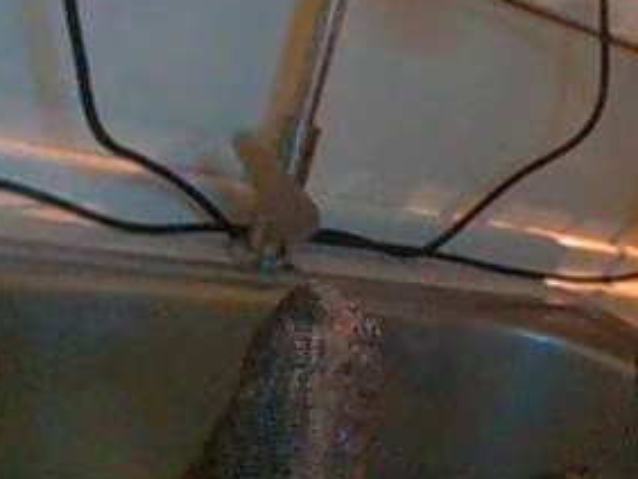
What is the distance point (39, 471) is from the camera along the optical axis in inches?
18.07

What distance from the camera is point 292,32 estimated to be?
55.9cm

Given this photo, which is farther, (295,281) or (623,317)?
(623,317)

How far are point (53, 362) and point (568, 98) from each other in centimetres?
41.5

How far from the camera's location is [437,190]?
2.158 feet

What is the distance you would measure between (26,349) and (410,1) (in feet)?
1.027

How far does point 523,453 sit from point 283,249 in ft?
0.663

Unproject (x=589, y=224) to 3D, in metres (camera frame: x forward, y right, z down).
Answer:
(0.743, 0.226, -0.012)

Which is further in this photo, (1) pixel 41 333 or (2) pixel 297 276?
(2) pixel 297 276

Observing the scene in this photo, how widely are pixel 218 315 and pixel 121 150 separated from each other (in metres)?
0.099

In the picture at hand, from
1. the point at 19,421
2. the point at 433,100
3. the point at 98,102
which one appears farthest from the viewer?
the point at 433,100

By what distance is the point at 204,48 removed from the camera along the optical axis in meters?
0.540

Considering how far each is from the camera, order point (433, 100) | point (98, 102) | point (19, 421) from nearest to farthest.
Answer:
point (19, 421) < point (98, 102) < point (433, 100)

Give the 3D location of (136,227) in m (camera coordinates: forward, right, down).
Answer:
(0.537, -0.102, -0.006)

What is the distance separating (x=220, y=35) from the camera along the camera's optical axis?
0.541 metres

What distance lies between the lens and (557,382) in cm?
57.2

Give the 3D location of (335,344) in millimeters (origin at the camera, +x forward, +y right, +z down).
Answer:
(89, 2, 10)

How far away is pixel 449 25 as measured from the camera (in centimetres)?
60.1

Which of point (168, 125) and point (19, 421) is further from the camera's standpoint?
point (168, 125)

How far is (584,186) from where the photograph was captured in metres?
0.722

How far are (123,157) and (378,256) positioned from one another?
211 mm

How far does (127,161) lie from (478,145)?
0.271 metres

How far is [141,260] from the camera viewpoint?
49.7 cm
